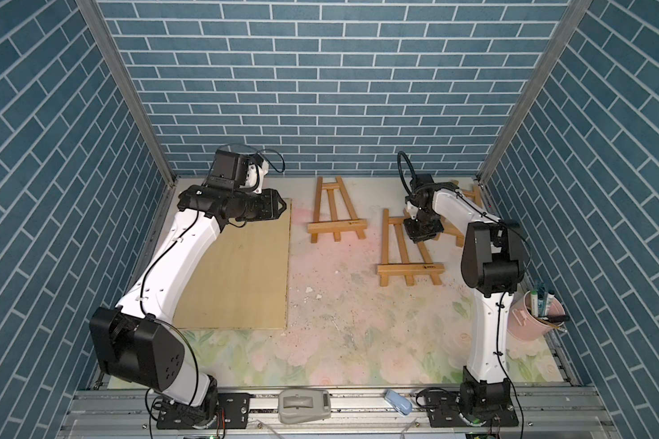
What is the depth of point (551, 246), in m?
0.917
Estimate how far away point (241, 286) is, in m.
0.934
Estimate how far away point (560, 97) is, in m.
0.889
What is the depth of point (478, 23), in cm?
85.6
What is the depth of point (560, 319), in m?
0.785
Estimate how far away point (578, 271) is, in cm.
82.6
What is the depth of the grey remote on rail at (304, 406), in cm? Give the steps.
Edge pixels: (304, 389), (304, 423)
True span ≈ 7.6 cm
Span in pixels = 423 - 389 = 34 px
Focal length ≈ 330 px
Depth = focal length * true span / span in pixels = 330 * 7.6 / 34 = 73.8 cm
